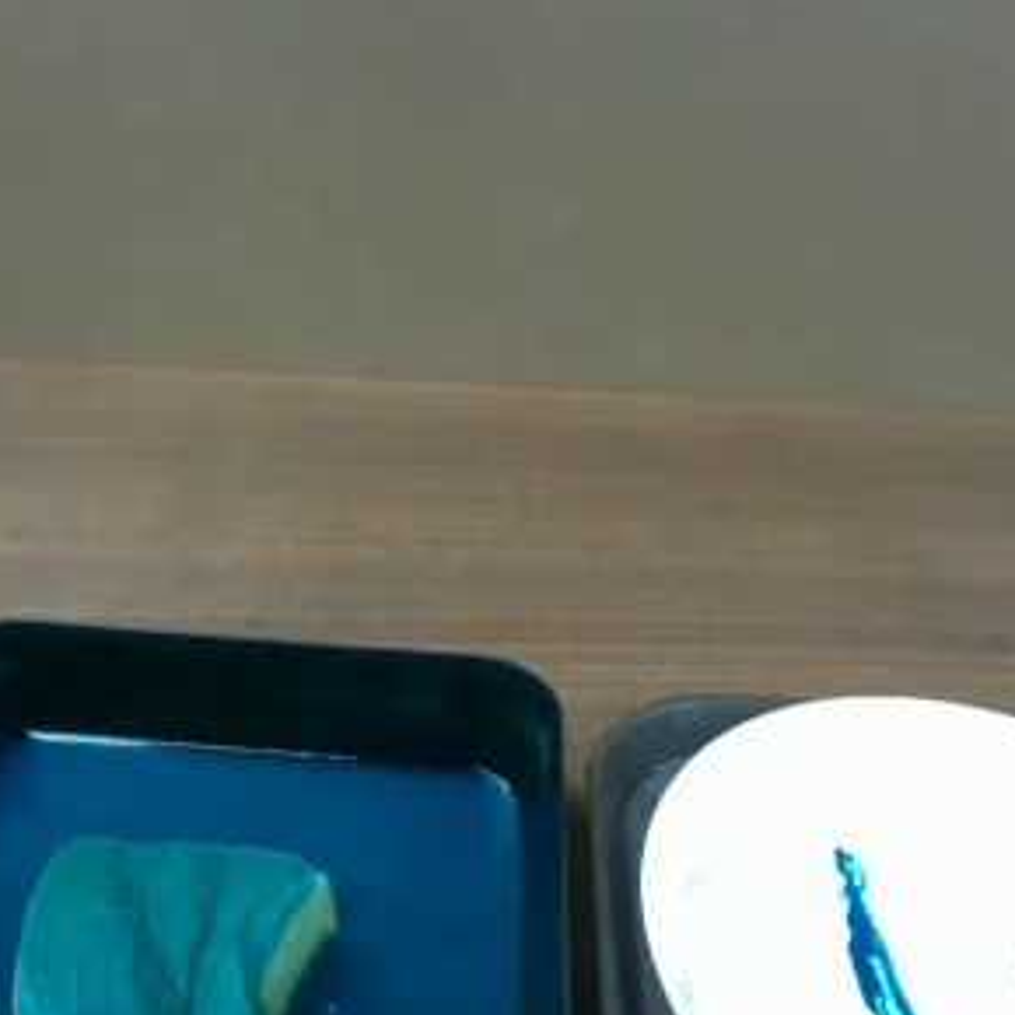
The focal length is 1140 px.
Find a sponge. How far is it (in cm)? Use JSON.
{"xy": [176, 929], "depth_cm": 26.0}
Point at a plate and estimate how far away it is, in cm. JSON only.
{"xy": [862, 827], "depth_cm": 33.9}
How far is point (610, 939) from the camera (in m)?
0.298
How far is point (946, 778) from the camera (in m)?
0.348
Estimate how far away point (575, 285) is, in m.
0.596
